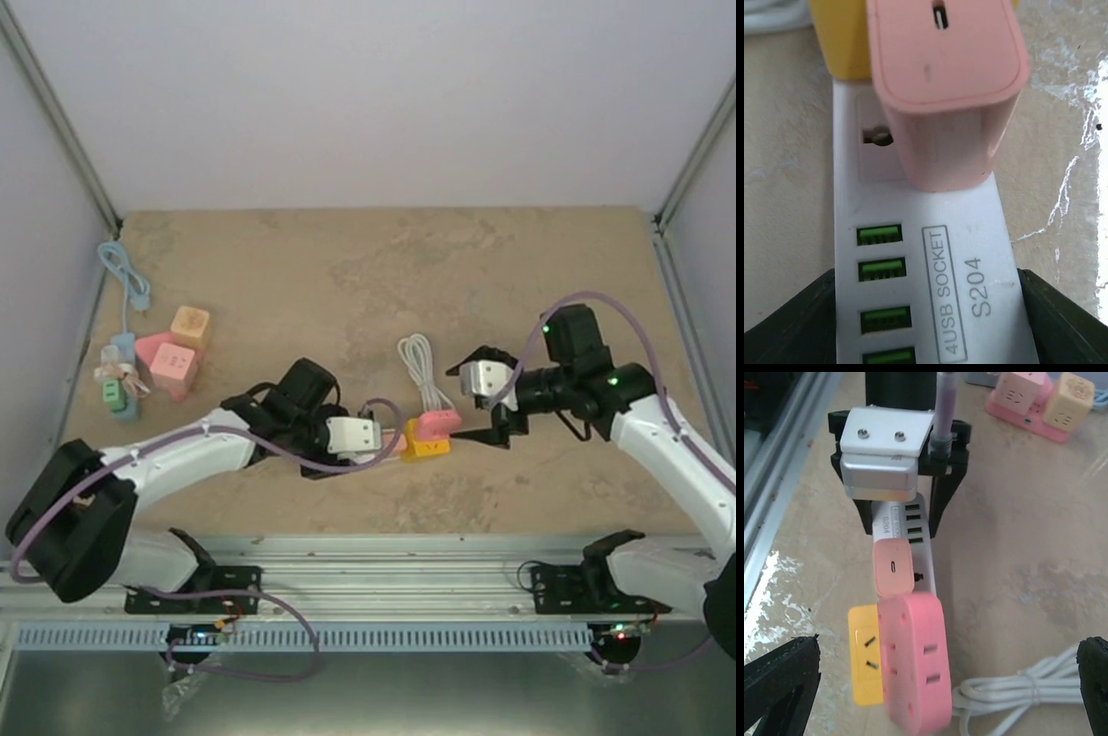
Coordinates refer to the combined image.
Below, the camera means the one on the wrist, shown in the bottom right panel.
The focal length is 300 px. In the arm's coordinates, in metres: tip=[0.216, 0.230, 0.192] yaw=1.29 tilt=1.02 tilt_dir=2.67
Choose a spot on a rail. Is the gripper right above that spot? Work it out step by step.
Rail: pixel (749, 463)
Spot straight below the gripper: (881, 699)
Error right in the image ≈ -0.177 m
Error up in the image ≈ 0.234 m
Image right, in the arm's axes = (cos(yaw), sin(yaw)) = (cos(1.29), sin(1.29)) = (0.277, 0.961)
Image up, in the arm's axes = (-sin(yaw), cos(yaw)) = (-0.961, 0.277)
Move = error right × image right + error up × image up = -0.177 × (0.277, 0.961) + 0.234 × (-0.961, 0.277) = (-0.274, -0.105) m
New position = tip + move = (0.216, 0.230) + (-0.274, -0.105) = (-0.058, 0.125) m
Distance to move = √((-0.274)² + (-0.105)²) = 0.293 m
Lined up (within 0.02 m)? 0.293 ≥ 0.02, so no
